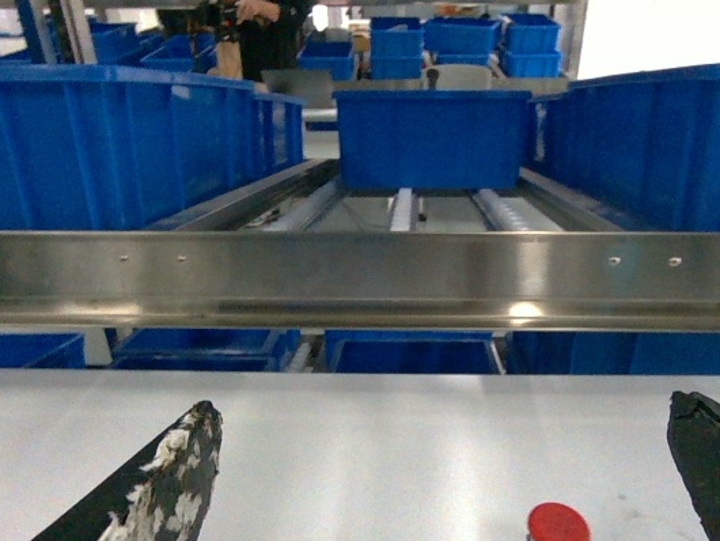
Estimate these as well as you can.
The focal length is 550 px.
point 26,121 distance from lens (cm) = 52
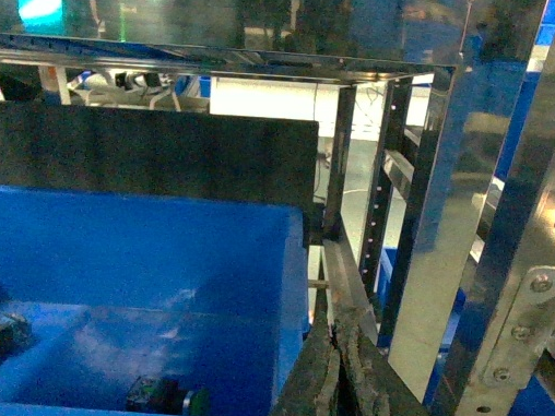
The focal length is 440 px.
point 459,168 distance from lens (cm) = 26
